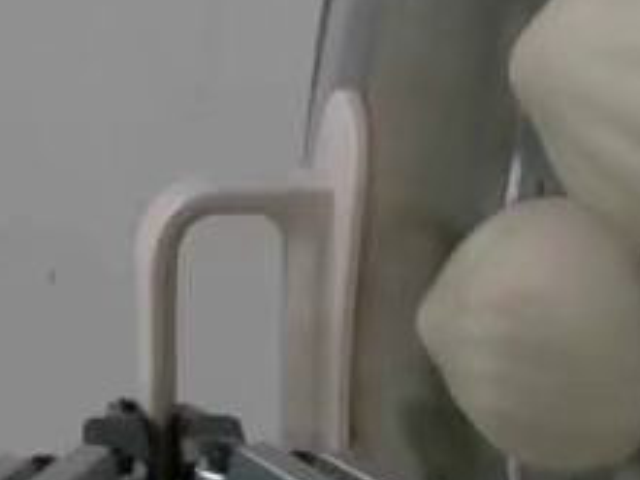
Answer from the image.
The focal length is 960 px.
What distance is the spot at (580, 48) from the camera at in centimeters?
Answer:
About 25.6 centimeters from the camera.
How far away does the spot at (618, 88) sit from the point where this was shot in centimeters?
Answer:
Around 24.2 centimeters.
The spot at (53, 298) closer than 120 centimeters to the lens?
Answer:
Yes.
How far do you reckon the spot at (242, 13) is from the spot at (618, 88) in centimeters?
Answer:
It's about 28.5 centimeters.
